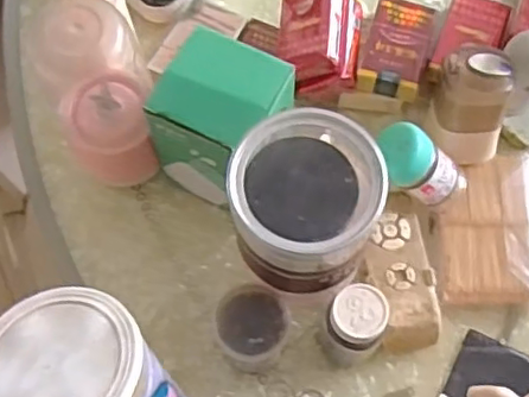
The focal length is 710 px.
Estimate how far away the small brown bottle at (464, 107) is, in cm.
57.7
